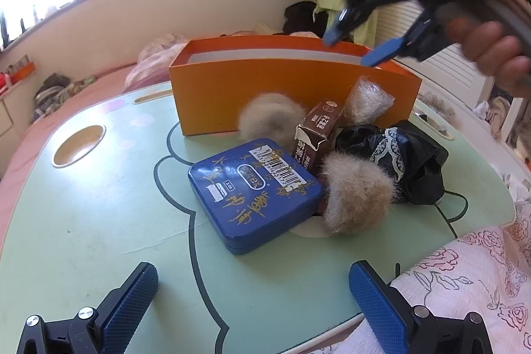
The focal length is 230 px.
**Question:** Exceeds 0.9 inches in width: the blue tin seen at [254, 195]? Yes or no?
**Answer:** Yes

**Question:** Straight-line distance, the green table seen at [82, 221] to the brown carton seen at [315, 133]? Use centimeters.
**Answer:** My estimate is 16.2 centimeters.

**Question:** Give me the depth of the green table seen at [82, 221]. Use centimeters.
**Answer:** It's 12.4 centimeters away.

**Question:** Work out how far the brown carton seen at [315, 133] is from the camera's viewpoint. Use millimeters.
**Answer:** The camera is 116 millimeters from the brown carton seen at [315, 133].

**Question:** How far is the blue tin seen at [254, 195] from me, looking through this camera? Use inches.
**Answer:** 4.4 inches from the camera.

